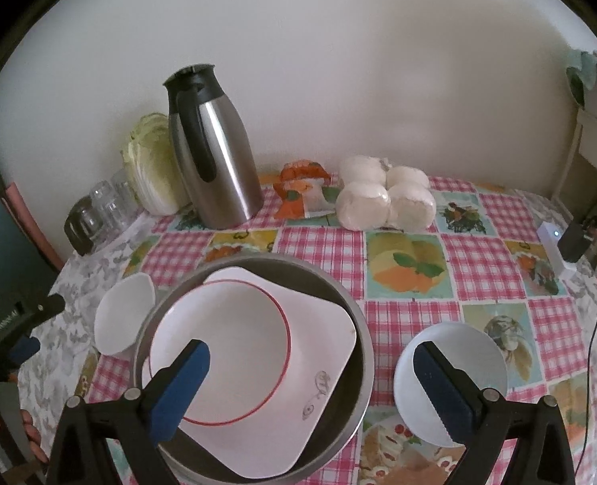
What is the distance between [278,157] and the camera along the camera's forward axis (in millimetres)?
525

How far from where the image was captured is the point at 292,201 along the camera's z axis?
0.37m

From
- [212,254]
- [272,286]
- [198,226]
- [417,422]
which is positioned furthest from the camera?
[198,226]

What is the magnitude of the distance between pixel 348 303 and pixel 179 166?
0.33 m

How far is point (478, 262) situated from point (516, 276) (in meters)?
0.07

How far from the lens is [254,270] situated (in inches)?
10.45

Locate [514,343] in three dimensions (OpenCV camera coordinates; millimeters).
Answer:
(264, 114, 194)

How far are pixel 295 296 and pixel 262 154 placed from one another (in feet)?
1.29

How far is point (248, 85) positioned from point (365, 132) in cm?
25.5

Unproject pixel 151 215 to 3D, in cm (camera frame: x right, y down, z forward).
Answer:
(-34.2, -7.1, 50.0)

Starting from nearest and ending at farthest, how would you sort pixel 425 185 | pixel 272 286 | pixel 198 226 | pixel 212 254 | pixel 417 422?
pixel 417 422 → pixel 272 286 → pixel 425 185 → pixel 212 254 → pixel 198 226

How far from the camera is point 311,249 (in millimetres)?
344

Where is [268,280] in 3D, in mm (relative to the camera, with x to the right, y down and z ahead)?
(-30, 38, 244)

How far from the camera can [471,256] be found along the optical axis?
0.966 feet

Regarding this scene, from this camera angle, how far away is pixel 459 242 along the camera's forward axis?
31.7 cm

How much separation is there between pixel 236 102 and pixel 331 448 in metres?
0.56

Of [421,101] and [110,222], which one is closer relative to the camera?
[421,101]

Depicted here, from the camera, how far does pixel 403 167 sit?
34.8cm

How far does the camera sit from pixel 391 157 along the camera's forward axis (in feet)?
1.57

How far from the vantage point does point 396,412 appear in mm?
182

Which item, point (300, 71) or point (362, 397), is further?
point (300, 71)

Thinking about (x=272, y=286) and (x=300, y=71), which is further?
(x=300, y=71)

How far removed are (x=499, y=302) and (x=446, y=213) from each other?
0.607 feet
